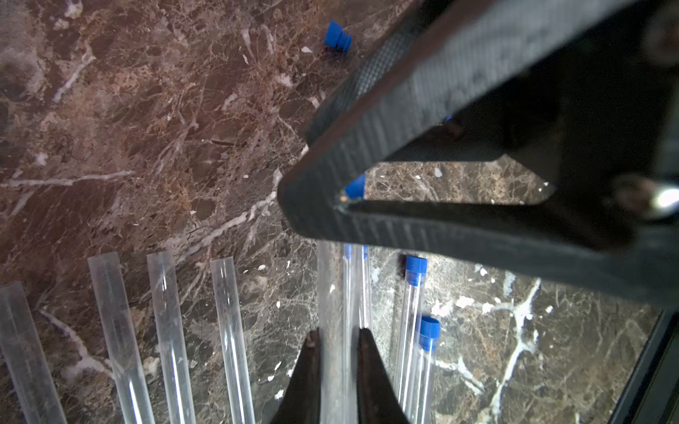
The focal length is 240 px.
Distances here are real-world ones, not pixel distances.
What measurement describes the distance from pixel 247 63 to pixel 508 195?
0.241 m

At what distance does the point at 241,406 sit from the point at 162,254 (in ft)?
0.388

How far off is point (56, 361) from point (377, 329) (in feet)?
0.742

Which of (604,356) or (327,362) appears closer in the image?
(327,362)

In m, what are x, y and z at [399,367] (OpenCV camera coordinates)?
(0.051, 0.118, 0.185)

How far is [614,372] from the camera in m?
0.204

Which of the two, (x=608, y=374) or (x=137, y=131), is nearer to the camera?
(x=137, y=131)

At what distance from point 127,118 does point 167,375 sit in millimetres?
179

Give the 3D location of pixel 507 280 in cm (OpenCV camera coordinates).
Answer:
(14.6, 5.8, 20.0)

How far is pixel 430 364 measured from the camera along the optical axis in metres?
0.188

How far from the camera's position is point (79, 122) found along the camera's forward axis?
17.4 cm

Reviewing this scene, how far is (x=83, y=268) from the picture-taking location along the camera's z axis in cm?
16.8

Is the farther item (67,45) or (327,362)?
(67,45)

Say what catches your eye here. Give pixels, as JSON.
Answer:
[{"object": "clear test tube", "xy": [332, 287]}]

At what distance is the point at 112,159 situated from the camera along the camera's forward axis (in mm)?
175

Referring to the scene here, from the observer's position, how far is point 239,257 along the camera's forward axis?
0.589 feet

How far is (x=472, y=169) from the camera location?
20.3 centimetres

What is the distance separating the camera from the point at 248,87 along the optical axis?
0.188m
